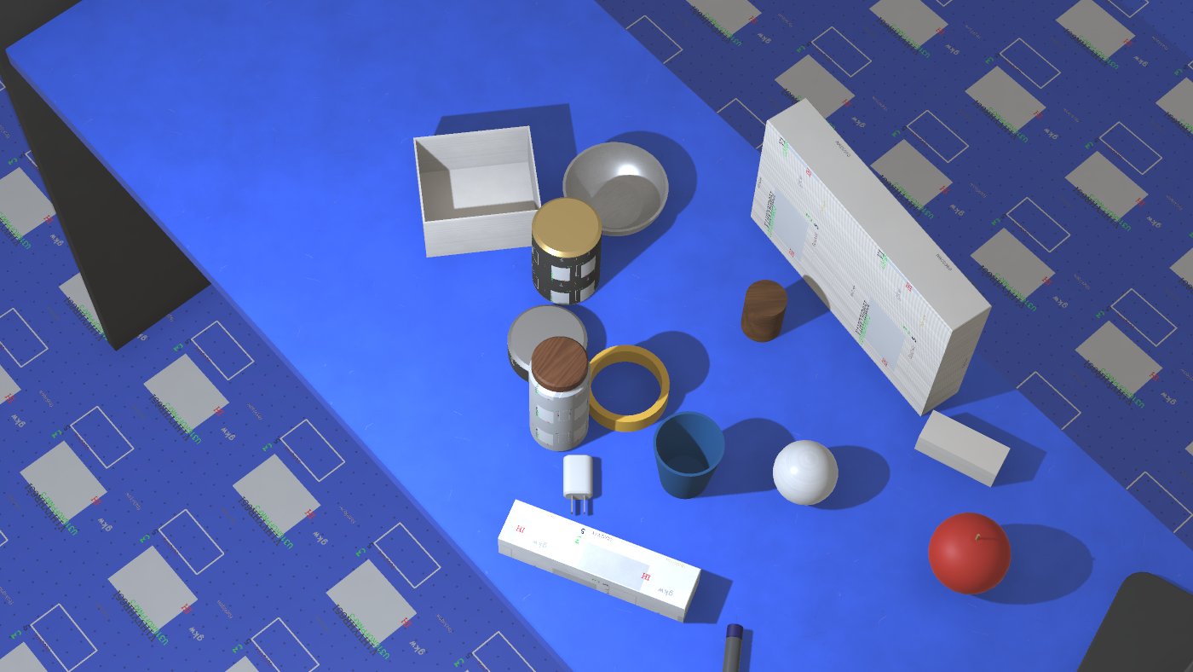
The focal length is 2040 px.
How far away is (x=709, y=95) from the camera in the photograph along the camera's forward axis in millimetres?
3253

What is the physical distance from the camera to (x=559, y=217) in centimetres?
214.6

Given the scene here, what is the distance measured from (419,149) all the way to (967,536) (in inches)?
28.72

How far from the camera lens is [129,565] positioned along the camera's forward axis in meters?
2.855

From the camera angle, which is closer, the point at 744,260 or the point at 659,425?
the point at 659,425

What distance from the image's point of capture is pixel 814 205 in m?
2.120

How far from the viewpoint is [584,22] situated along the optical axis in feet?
7.877

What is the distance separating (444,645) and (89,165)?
80.4cm

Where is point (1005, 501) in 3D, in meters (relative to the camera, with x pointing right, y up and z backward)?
(0.425, -0.172, -2.124)

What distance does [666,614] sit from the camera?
205.0cm

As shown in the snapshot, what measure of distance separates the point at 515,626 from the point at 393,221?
77.8cm

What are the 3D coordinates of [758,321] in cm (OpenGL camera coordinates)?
(17.2, 1.6, -216.6)

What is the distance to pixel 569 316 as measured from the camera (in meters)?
2.175

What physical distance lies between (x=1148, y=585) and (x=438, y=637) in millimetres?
1088

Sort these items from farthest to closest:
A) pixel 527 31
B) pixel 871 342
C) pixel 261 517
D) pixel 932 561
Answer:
1. pixel 261 517
2. pixel 527 31
3. pixel 871 342
4. pixel 932 561

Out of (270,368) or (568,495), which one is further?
(270,368)

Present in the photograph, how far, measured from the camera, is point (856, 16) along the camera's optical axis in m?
3.332
